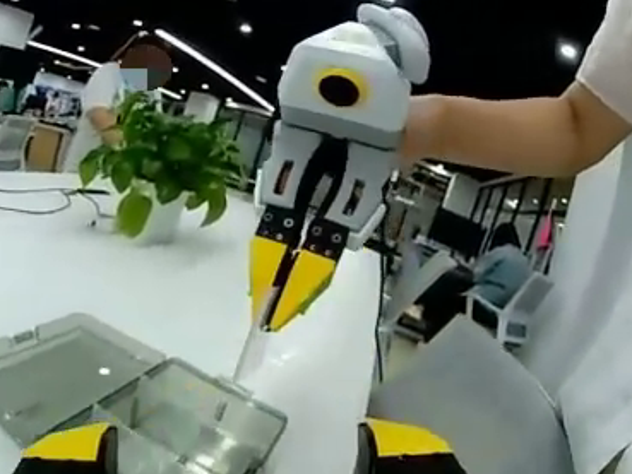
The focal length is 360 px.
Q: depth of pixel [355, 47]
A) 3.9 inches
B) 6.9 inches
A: B) 6.9 inches
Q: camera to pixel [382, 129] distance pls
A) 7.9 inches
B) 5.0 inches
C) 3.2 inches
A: A) 7.9 inches
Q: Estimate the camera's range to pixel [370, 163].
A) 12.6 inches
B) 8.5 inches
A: B) 8.5 inches
